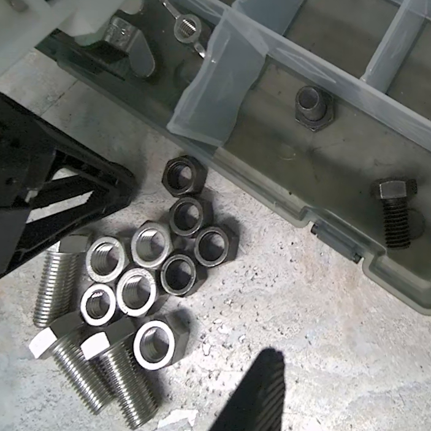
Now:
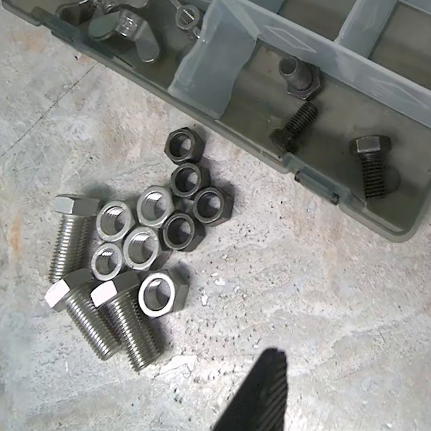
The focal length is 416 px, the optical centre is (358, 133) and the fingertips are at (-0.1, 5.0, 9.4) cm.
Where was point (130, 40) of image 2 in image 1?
[122, 51]
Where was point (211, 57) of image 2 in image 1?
[217, 84]
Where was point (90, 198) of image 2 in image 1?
[79, 233]
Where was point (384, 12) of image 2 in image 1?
[411, 33]
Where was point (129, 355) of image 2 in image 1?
[123, 409]
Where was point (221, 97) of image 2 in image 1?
[225, 123]
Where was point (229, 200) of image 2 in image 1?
[234, 240]
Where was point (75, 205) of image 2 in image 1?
[62, 242]
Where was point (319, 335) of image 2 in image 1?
[333, 394]
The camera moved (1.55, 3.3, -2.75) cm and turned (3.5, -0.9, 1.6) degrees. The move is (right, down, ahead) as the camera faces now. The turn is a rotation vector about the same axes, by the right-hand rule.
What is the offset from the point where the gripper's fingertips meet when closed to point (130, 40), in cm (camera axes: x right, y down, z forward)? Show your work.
In image 1: (122, 51)
Lens distortion: small
With the camera's turn undone = (122, 51) rotated by (-3.5, 0.9, -1.6) degrees = (131, 84)
Disparity in y = 84 - 40 = 44 px
Pixels from centre = 84 - 133 = -49 px
Depth = (focal length · move down - pixels from centre · move ahead) / disparity = (416 · 3.3 - (-49) · (-2.75)) / 44 = (1372.8 - 134.75) / 44 = 1238.05 / 44 = 28.1 cm
Right of the camera ≈ -15.5 cm
Down from the camera ≈ -6.0 cm
Offset = (right, down, depth) - fingertips = (-15.5, -6.0, 28.1) - (-0.1, 5.0, 9.4) = (-15.4, -11.0, 18.7) cm
Between the fingers? no
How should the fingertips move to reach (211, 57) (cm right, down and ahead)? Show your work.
In image 1: (217, 84)
Lens distortion: small
With the camera's turn undone = (217, 84) rotated by (-3.5, 0.9, -1.6) degrees = (224, 114)
Disparity in y = 114 - 57 = 57 px
Pixels from centre = 114 - 133 = -19 px
Depth = (focal length · move down - pixels from centre · move ahead) / disparity = (416 · 3.3 - (-19) · (-2.75)) / 57 = (1372.8 - 52.25) / 57 = 1320.55 / 57 = 23.2 cm
Right of the camera ≈ -8.2 cm
Down from the camera ≈ -4.0 cm
Offset = (right, down, depth) - fingertips = (-8.2, -4.0, 23.2) - (-0.1, 5.0, 9.4) = (-8.1, -9.0, 13.8) cm
Between the fingers? no
